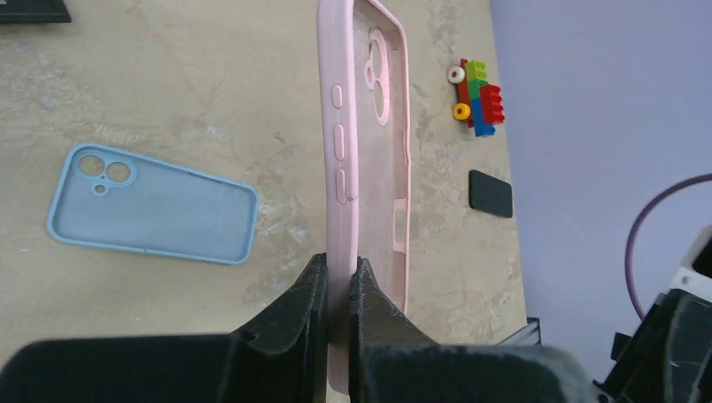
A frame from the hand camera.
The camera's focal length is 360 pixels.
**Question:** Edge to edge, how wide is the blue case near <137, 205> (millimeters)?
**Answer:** Roughly 77 millimeters.

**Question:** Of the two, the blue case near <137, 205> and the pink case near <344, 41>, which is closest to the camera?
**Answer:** The pink case.

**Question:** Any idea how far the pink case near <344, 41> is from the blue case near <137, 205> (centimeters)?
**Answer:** Roughly 25.4 centimeters.

